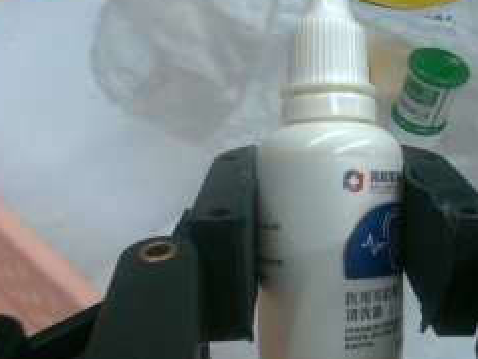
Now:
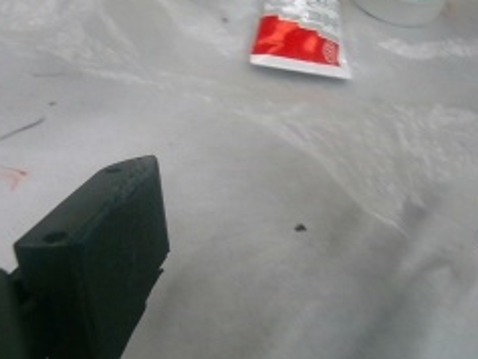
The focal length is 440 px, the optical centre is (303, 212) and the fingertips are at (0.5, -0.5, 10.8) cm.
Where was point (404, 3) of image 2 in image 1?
[417, 138]
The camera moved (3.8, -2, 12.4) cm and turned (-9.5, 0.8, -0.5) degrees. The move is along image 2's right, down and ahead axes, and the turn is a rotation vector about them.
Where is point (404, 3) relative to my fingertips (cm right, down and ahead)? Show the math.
Same point in image 1: (417, 138)
Lens distortion: small
With the camera's turn undone = (417, 138) rotated by (9.5, -0.8, 0.5) degrees = (416, 62)
Parallax in y = 62 − 3 = 59 px
Pixels from centre = 62 − 212 = -150 px
Depth = (focal length × move down − pixels from centre × move ahead) / parallax = (440 × (-2) − (-150) × 12.4) / 59 = (-880 − (-1860)) / 59 = 980 / 59 = 16.6 cm
Right of the camera = (x − centre x) × depth / focal length = (404 − 303) × 16.6 / 440 = 3.8 cm
Down from the camera = (y − centre y) × depth / focal length = (3 − 212) × 16.6 / 440 = -7.9 cm
From the fingertips = (right, down, depth) − fingertips = (3.8, -7.9, 16.6) − (0.5, -0.5, 10.8) = (3.3, -7.4, 5.8) cm
Would closing now pinch that exact spot? no
